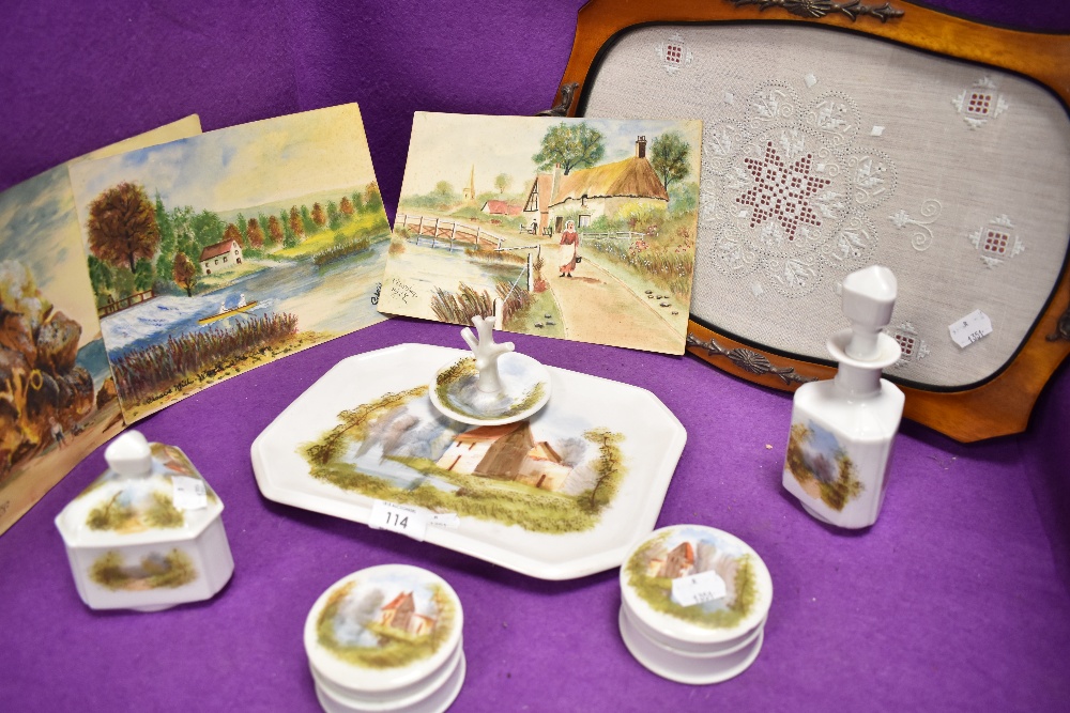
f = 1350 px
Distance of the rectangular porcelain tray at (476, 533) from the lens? 0.854 meters.
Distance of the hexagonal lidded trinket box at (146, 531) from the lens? 0.779 meters.
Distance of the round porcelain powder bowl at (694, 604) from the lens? 0.771 meters.
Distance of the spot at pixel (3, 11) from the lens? 0.874 meters.
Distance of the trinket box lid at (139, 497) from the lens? 0.784 meters.
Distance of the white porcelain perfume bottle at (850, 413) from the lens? 0.839 meters.
